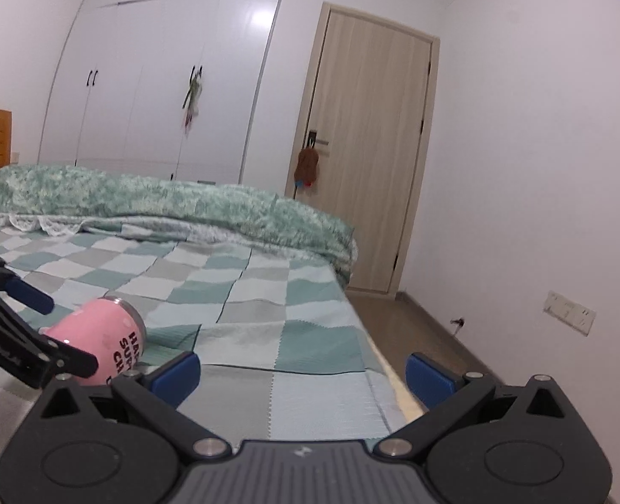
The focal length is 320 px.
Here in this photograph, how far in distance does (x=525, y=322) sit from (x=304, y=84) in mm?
1873

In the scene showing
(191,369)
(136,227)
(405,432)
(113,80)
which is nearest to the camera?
(405,432)

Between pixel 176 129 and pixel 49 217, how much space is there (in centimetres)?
133.6

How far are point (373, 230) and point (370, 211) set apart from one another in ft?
0.444

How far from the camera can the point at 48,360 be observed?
12.5 cm

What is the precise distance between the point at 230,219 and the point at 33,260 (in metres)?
0.536

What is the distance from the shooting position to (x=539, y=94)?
1.028 meters

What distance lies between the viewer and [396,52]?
191.3 cm

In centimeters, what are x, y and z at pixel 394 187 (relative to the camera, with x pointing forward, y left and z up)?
(212.2, -58.3, 45.5)

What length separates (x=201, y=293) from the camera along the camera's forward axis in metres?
0.506

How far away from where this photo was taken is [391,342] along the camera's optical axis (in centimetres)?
162.4

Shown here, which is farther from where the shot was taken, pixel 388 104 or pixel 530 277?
pixel 388 104

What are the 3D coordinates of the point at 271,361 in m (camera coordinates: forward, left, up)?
(0.319, 0.040, -0.115)

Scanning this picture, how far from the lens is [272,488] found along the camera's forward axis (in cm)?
4.3

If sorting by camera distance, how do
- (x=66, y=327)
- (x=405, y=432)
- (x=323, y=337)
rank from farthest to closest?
(x=323, y=337) → (x=66, y=327) → (x=405, y=432)

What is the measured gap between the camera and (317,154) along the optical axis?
1987 millimetres

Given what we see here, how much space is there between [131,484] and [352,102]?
2.222 m

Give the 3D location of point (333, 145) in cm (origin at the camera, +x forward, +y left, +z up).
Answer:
(201.5, -15.5, 71.2)

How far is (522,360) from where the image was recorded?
3.378 ft

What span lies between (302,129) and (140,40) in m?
1.416

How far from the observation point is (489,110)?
4.647 feet

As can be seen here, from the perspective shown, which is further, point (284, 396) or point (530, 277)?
point (530, 277)

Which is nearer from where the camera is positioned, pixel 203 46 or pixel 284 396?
pixel 284 396
